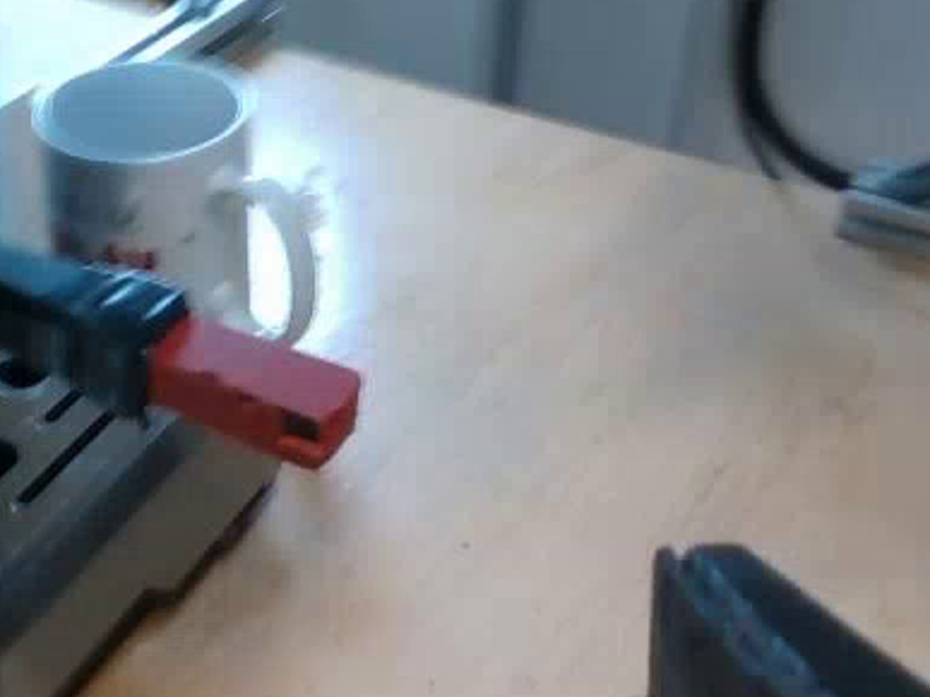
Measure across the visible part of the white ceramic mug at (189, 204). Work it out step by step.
Real span ≈ 9.4 cm
Endpoints: (48, 226), (288, 190)
Span in the image = √((288 − 48)² + (226 − 190)²) = 243 px
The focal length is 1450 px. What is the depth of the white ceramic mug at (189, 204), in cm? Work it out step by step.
Distance from the camera = focal length × real span / span in the image = 1450 × 9.4 / 243 = 56.1 cm
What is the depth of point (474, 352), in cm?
57.5
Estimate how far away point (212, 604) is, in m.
0.473
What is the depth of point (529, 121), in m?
0.723
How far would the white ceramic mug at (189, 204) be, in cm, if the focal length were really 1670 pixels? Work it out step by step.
Distance from the camera = focal length × real span / span in the image = 1670 × 9.4 / 243 = 64.6 cm
